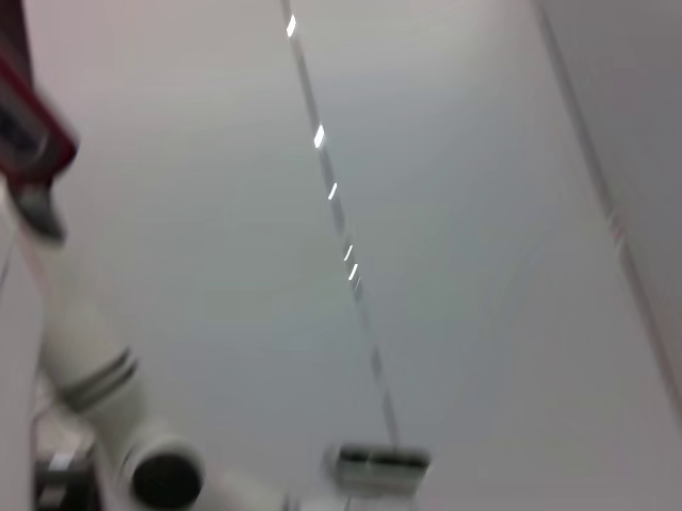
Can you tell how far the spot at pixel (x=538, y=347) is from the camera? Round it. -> About 0.94 meters.
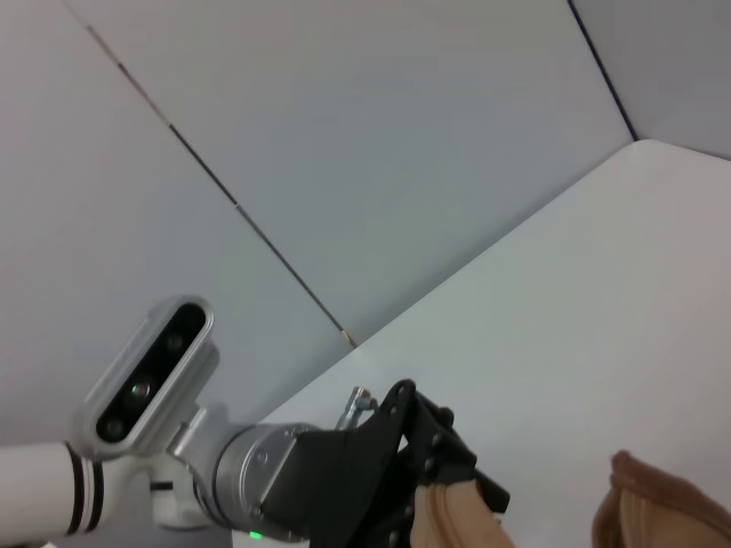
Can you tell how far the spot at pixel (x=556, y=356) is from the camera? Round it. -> About 0.59 meters.
